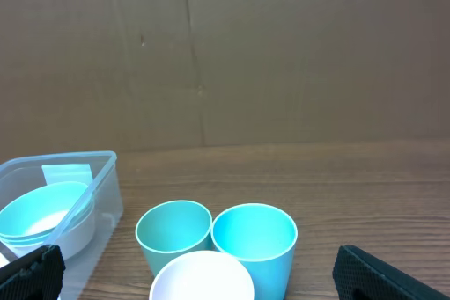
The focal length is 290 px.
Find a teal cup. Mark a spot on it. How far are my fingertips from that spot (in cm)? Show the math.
Where the fingertips would meet: at (194, 262), depth ~ 9.5 cm
Teal cup: at (254, 228), depth ~ 29.5 cm
Forward = object depth - fingertip depth = 29.5 - 9.5 = 20.0 cm
Right of the fingertips ~ 6.2 cm
Down from the fingertips ~ 3.8 cm
Distance = sqrt(forward**2 + right**2 + down**2) = sqrt(20.0**2 + 6.2**2 + 3.8**2) = 21.3 cm
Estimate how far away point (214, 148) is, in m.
0.631
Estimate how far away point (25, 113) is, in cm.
67.3
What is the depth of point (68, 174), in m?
0.443
